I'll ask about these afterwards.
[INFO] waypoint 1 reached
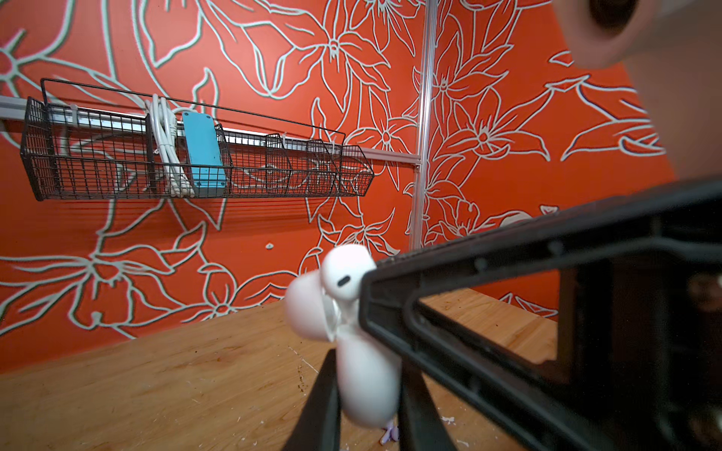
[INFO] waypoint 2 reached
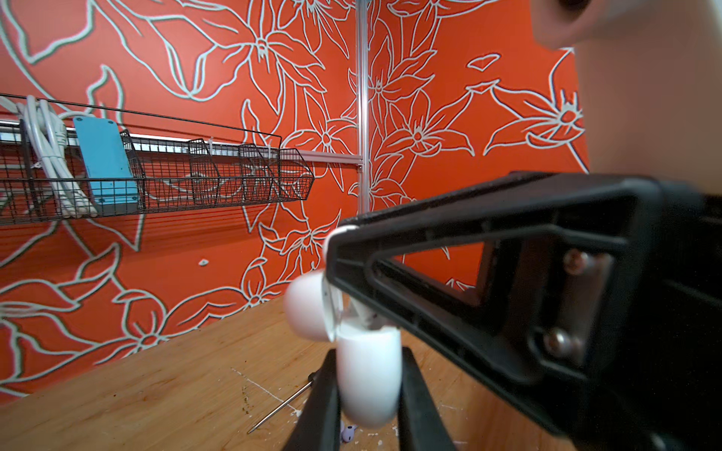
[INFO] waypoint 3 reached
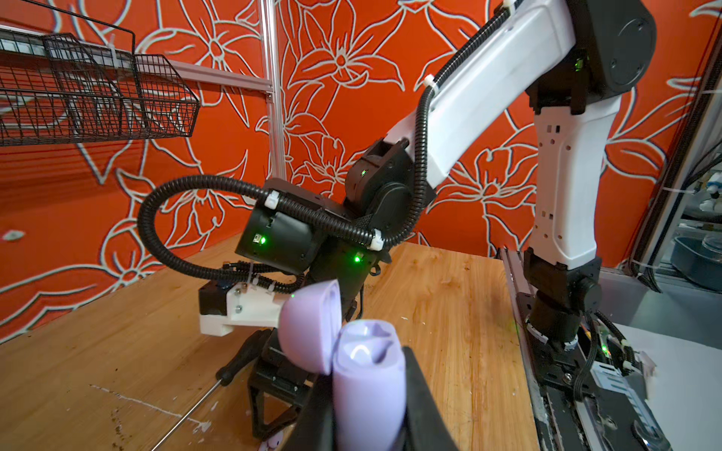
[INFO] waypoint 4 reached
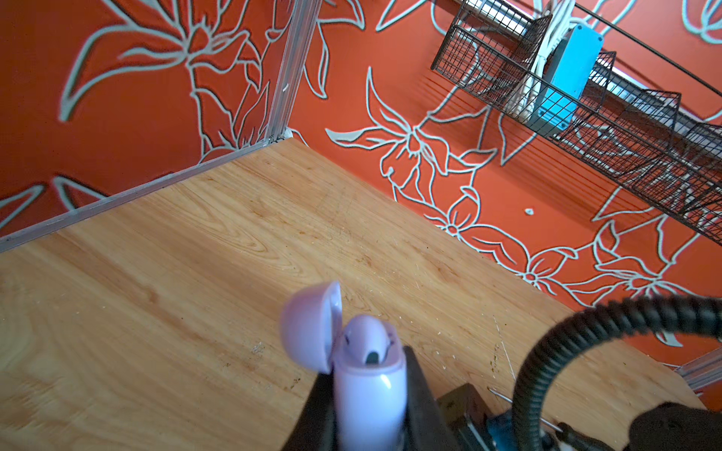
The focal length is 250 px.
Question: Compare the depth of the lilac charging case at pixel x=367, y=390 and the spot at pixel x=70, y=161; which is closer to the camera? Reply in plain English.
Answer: Of the lilac charging case at pixel x=367, y=390 and the spot at pixel x=70, y=161, the shallower in depth is the lilac charging case at pixel x=367, y=390.

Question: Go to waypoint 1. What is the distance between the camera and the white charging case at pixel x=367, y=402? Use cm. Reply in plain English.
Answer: The picture puts the white charging case at pixel x=367, y=402 at a depth of 7.0 centimeters.

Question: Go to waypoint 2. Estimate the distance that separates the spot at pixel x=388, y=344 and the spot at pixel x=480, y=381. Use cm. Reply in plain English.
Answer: The vector from the spot at pixel x=388, y=344 to the spot at pixel x=480, y=381 has a length of 2.8 centimeters.

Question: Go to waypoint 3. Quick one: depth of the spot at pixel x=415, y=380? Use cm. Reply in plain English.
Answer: The spot at pixel x=415, y=380 sits 7.6 centimeters from the camera.

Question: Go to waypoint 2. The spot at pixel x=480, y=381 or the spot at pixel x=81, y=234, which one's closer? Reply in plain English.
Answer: From the camera's viewpoint, the closer of the spot at pixel x=81, y=234 and the spot at pixel x=480, y=381 is the spot at pixel x=480, y=381.

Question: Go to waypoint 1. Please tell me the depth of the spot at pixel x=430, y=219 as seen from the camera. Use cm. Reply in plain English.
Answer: The distance between the camera and the spot at pixel x=430, y=219 comes out to 100.6 centimeters.

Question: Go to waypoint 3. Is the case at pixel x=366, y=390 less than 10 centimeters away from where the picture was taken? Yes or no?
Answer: yes

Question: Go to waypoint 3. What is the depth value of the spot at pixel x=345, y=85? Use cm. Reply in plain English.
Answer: The picture puts the spot at pixel x=345, y=85 at a depth of 74.1 centimeters.

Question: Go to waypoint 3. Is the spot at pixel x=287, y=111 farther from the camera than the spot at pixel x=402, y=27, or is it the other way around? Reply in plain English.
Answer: Of the spot at pixel x=287, y=111 and the spot at pixel x=402, y=27, the one farther from the camera is the spot at pixel x=287, y=111.

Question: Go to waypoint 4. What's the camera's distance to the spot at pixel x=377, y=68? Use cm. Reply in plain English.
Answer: The spot at pixel x=377, y=68 lies at roughly 54.2 centimeters from the camera.

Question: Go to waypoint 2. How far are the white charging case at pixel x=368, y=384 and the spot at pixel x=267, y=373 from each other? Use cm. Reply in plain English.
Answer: The distance from the white charging case at pixel x=368, y=384 to the spot at pixel x=267, y=373 is 46.5 centimeters.

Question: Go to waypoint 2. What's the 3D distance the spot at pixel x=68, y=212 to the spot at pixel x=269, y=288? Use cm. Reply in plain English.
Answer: distance from the spot at pixel x=68, y=212 to the spot at pixel x=269, y=288 is roughly 47.3 centimeters

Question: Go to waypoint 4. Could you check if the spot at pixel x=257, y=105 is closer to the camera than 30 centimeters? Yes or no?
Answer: no

